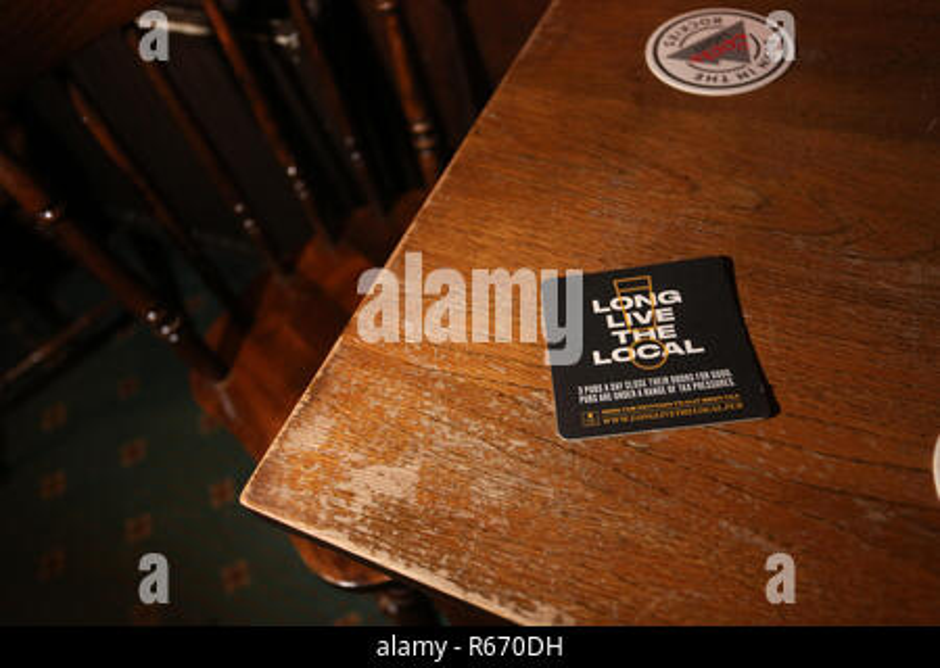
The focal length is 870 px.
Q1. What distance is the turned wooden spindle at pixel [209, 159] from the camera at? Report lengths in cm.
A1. 88.8 centimeters.

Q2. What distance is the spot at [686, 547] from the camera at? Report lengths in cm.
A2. 50.2 centimeters.

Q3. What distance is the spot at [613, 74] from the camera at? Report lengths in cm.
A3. 71.1 centimeters.

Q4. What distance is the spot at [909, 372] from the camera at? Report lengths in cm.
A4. 53.9 centimeters.

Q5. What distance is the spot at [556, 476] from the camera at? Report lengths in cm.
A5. 53.3 centimeters.

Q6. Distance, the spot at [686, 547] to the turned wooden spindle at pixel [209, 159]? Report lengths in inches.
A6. 24.7 inches.

